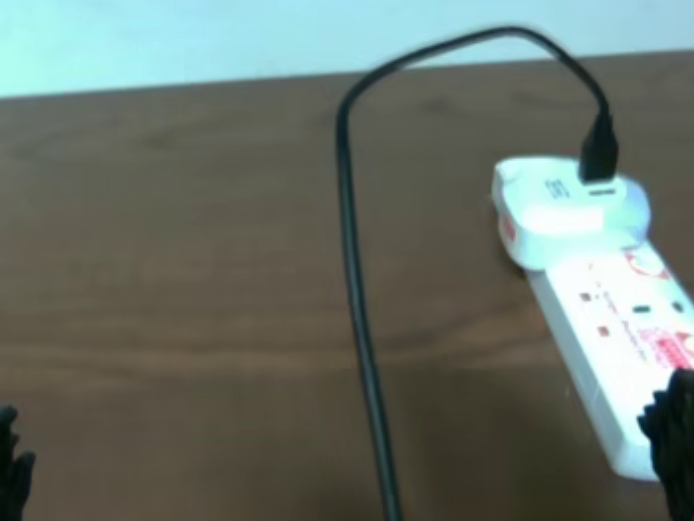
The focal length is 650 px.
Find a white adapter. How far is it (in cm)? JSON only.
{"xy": [566, 218], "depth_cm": 31.1}
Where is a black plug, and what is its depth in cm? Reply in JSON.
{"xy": [597, 169], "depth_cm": 32.2}
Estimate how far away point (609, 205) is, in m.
0.313
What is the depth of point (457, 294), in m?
0.352
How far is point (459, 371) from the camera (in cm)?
30.9
